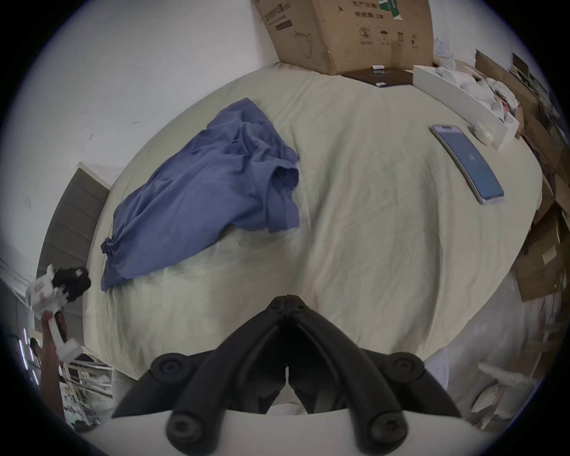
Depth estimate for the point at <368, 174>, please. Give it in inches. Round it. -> about 7 in
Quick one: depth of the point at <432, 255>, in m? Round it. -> about 0.12 m
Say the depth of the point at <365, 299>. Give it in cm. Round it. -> about 13 cm
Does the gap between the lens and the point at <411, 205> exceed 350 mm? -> nope
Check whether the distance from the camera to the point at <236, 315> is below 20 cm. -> yep
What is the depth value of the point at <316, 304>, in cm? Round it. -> about 14 cm
